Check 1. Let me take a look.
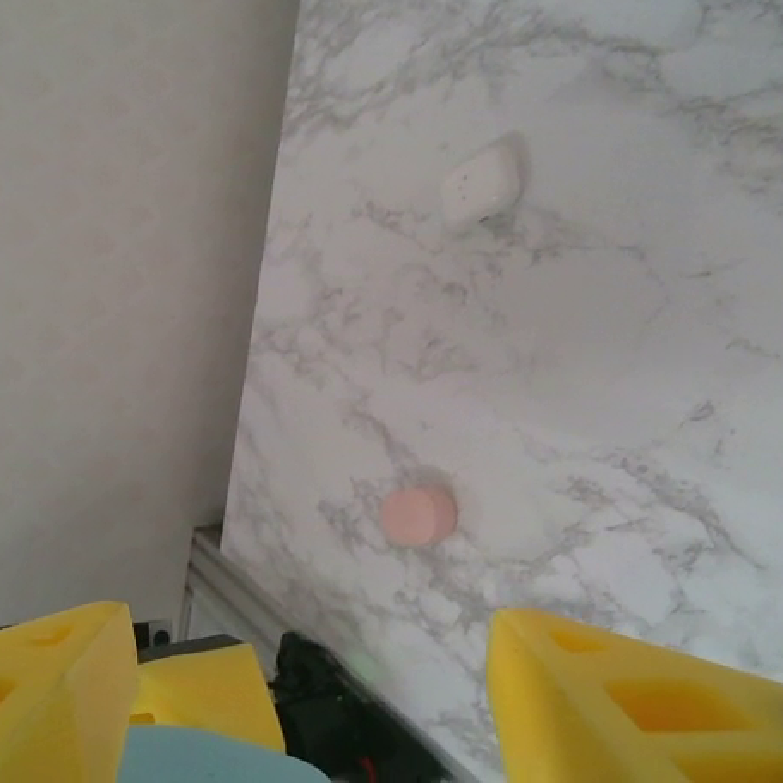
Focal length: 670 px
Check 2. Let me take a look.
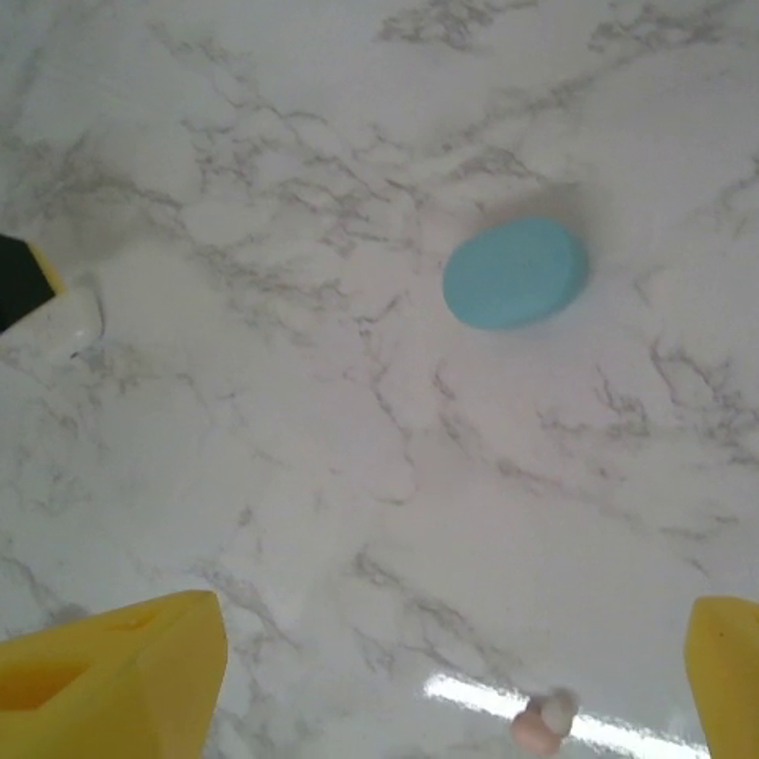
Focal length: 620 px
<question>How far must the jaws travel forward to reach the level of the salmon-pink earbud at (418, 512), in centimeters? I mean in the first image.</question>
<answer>Around 31.1 centimetres.</answer>
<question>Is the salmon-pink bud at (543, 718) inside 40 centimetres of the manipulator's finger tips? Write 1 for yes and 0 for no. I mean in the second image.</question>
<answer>1</answer>
